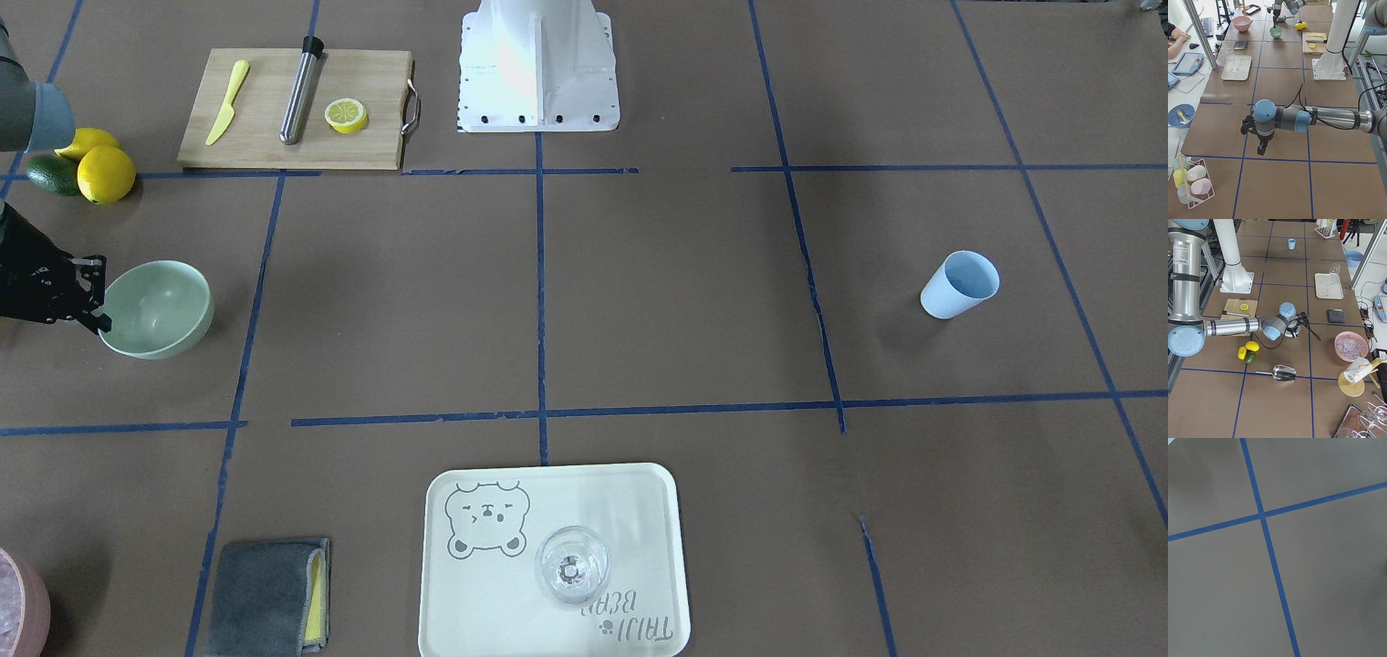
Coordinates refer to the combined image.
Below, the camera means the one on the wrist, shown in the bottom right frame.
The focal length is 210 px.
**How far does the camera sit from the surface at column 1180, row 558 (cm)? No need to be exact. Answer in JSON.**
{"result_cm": 37}

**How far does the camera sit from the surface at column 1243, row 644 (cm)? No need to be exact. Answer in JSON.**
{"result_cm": 37}

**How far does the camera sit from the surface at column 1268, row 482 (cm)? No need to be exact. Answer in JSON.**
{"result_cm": 38}

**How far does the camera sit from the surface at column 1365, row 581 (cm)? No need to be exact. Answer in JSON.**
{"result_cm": 37}

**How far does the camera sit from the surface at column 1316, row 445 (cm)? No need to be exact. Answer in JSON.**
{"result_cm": 38}

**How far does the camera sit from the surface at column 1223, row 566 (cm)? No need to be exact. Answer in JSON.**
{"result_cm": 37}

